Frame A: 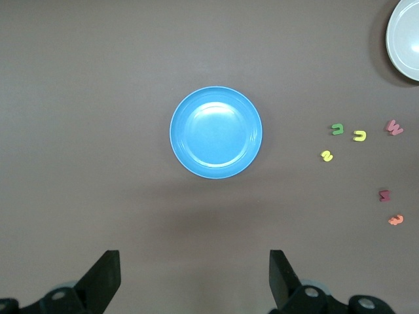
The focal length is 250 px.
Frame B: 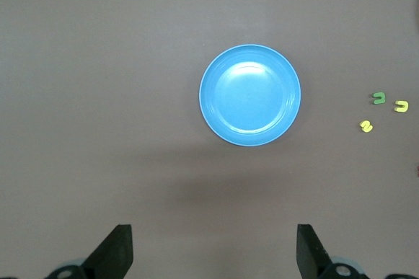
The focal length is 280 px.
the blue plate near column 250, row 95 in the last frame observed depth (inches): 22
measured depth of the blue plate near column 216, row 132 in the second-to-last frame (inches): 22
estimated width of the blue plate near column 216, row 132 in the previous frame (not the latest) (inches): 8
